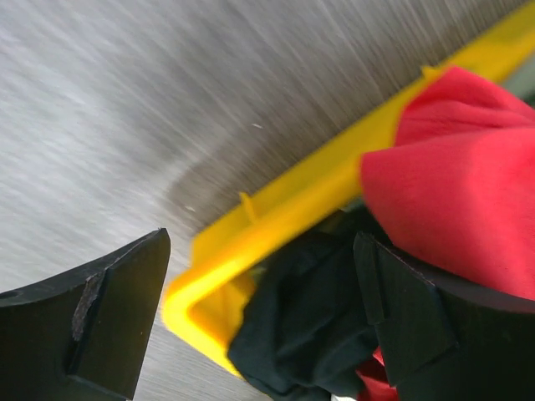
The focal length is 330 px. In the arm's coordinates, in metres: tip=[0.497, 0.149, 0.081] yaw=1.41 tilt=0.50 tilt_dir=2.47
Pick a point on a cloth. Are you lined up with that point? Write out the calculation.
Cloth: at (299, 346)
Spot straight below the gripper: (262, 239)
Gap right in the picture ≈ 0.013 m
Gap up in the picture ≈ -0.049 m
Picture right, in the arm's axes = (cos(yaw), sin(yaw)) = (cos(1.41), sin(1.41)) = (0.160, 0.987)
Picture up, in the arm's axes = (-sin(yaw), cos(yaw)) = (-0.987, 0.160)
Move = gap right × picture right + gap up × picture up = 0.013 × (0.160, 0.987) + (-0.049) × (-0.987, 0.160) = (0.050, 0.005) m
Target = tip + move = (0.497, 0.149) + (0.050, 0.005) = (0.547, 0.154) m
Distance to move = √(0.050² + 0.005²) = 0.050 m
Lined up (within 0.02 m)? 0.050 ≥ 0.02, so no
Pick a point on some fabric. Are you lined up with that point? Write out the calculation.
Fabric: at (450, 192)
Spot straight below the gripper: (262, 239)
Gap right in the picture ≈ 0.046 m
Gap up in the picture ≈ 0.041 m
Picture right, in the arm's axes = (cos(yaw), sin(yaw)) = (cos(1.41), sin(1.41)) = (0.160, 0.987)
Picture up, in the arm's axes = (-sin(yaw), cos(yaw)) = (-0.987, 0.160)
Move = gap right × picture right + gap up × picture up = 0.046 × (0.160, 0.987) + 0.041 × (-0.987, 0.160) = (-0.033, 0.052) m
Target = tip + move = (0.497, 0.149) + (-0.033, 0.052) = (0.464, 0.201) m
Distance to move = √((-0.033)² + 0.052²) = 0.062 m
Lined up (within 0.02 m)? 0.062 ≥ 0.02, so no
